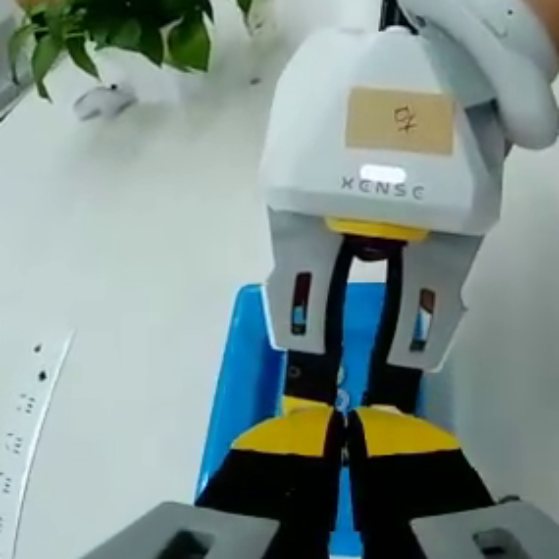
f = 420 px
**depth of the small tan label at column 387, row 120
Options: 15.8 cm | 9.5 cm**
9.5 cm

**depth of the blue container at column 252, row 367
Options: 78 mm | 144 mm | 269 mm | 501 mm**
269 mm

